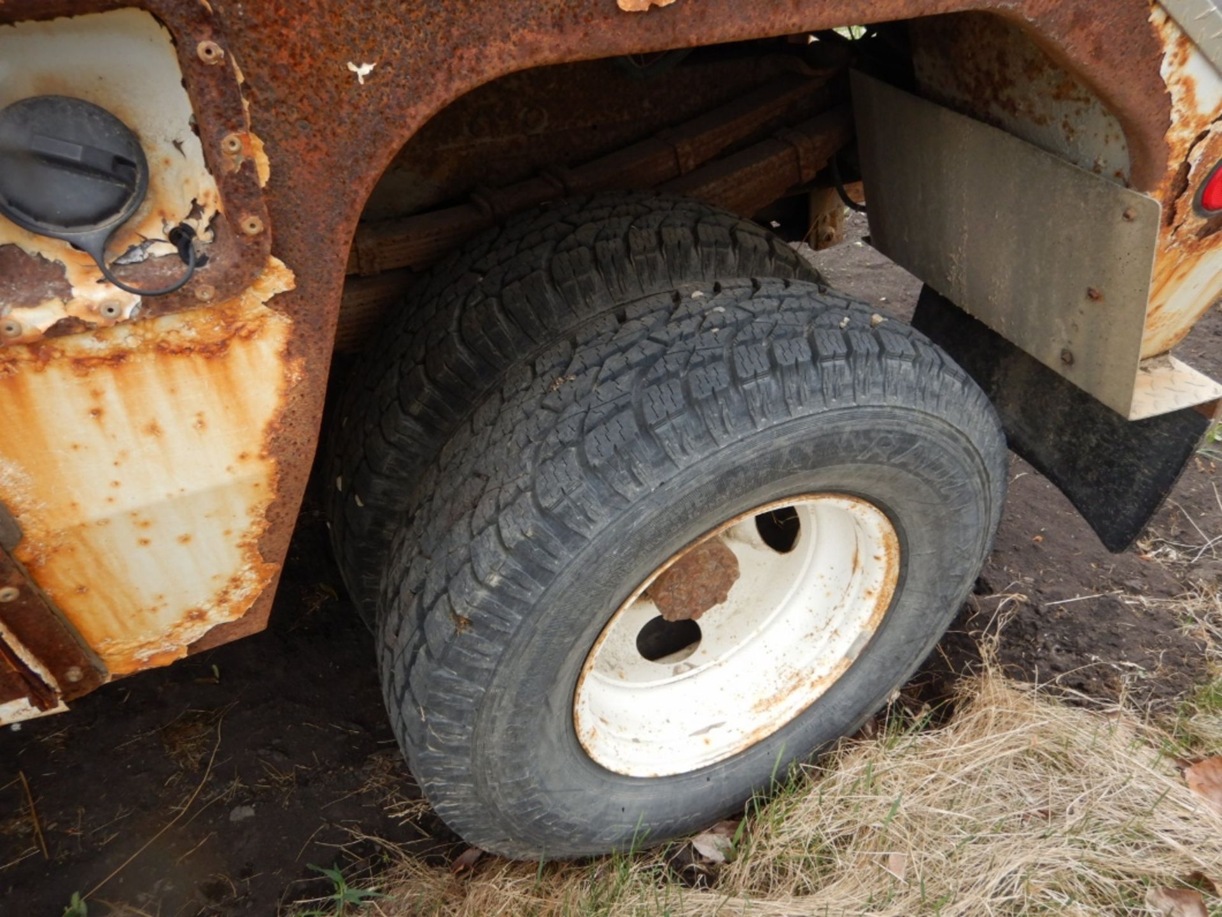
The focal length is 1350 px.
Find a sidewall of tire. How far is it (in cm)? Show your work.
Location: (664, 523)
Edges: (454, 826), (991, 421)
Apparent size = √((991 − 454)² + (826 − 421)²) = 673 px
Real size ≈ 73.6 cm
Distance from the camera = focal length × real size / apparent size = 1350 × 73.6 / 673 = 147.6 cm
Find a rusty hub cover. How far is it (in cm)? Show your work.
Location: (695, 582)
Edges: (657, 609), (733, 553)
Apparent size = √((733 − 657)² + (609 − 553)²) = 94 px
Real size ≈ 11.4 cm
Distance from the camera = focal length × real size / apparent size = 1350 × 11.4 / 94 = 163.7 cm
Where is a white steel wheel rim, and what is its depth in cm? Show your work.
Location: (739, 641)
Edges: (590, 756), (891, 526)
Apparent size = √((891 − 590)² + (756 − 526)²) = 379 px
Real size ≈ 47.0 cm
Distance from the camera = focal length × real size / apparent size = 1350 × 47.0 / 379 = 167.4 cm
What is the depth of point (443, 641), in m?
1.366
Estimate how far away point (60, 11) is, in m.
0.985
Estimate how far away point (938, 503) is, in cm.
153.0
